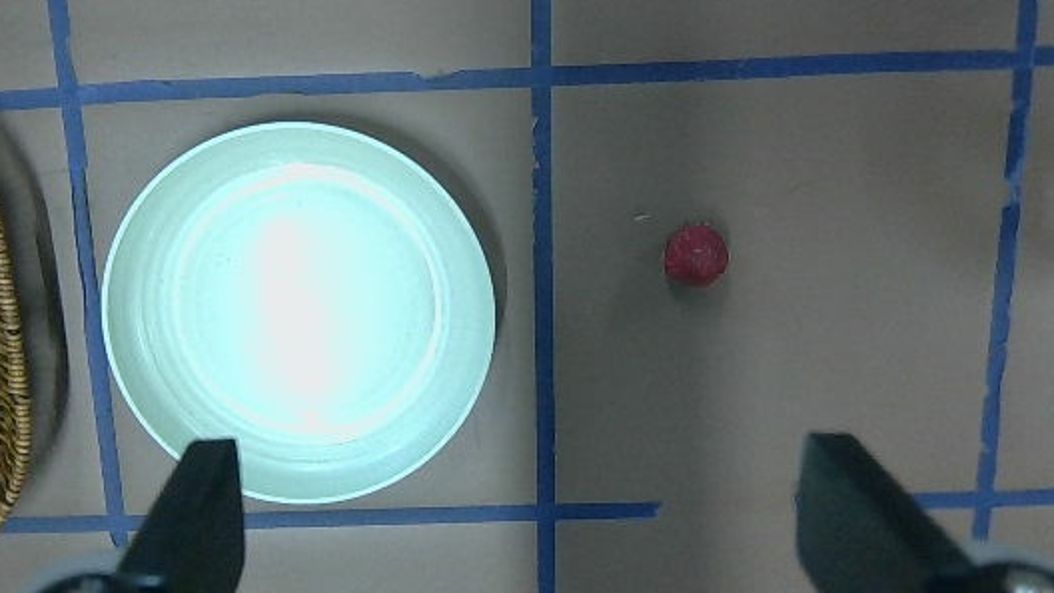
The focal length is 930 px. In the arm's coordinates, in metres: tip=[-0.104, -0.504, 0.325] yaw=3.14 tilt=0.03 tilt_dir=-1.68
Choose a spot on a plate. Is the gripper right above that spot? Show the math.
Plate: at (300, 286)
Spot straight below the gripper: (486, 205)
Gap right in the picture ~ -0.097 m
Gap up in the picture ~ -0.040 m
Picture right, in the arm's axes = (cos(yaw), sin(yaw)) = (cos(3.14), sin(3.14)) = (-1.000, 0.002)
Picture up, in the arm's axes = (-sin(yaw), cos(yaw)) = (-0.002, -1.000)
Move = gap right * picture right + gap up * picture up = -0.097 * (-1.000, 0.002) + (-0.040) * (-0.002, -1.000) = (0.097, 0.040) m
Target = tip + move = (-0.104, -0.504) + (0.097, 0.040) = (-0.007, -0.464) m
Distance to move = sqrt(0.097**2 + 0.040**2) = 0.105 m
Lined up (within 0.02 m)? 0.105 >= 0.02, so no
